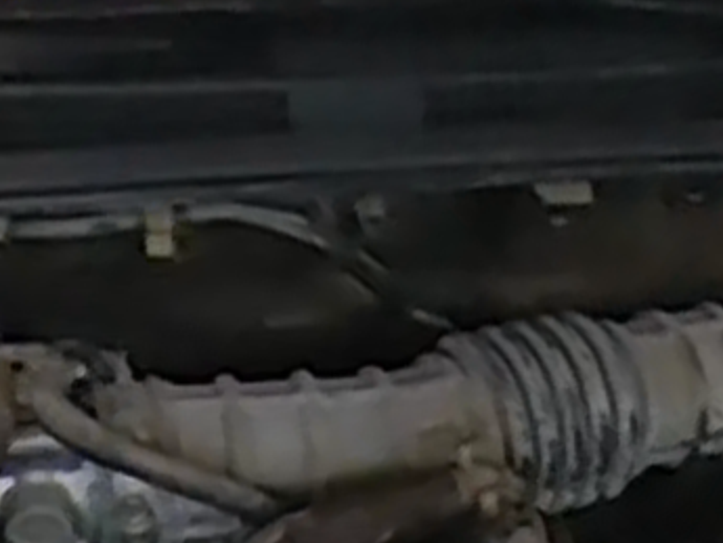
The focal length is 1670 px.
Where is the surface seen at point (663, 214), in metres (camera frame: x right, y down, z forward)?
(0.118, -0.022, 0.646)

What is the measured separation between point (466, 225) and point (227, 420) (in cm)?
11.9

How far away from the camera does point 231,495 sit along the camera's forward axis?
0.590 metres

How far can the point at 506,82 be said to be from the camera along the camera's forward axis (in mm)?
646

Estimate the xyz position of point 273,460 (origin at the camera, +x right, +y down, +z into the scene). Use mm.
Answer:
(-32, 69, 614)

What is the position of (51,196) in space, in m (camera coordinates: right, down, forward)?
(-0.102, -0.024, 0.566)

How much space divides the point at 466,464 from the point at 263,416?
3.16 inches

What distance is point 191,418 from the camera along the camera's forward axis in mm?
624

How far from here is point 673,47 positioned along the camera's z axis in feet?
2.182

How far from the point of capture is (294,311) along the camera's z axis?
74.7 centimetres

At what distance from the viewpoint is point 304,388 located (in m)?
0.643

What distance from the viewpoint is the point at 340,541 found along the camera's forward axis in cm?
55.5

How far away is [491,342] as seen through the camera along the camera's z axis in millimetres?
664

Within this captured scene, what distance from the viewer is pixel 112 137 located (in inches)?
24.03

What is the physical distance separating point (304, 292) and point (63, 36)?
0.163 meters
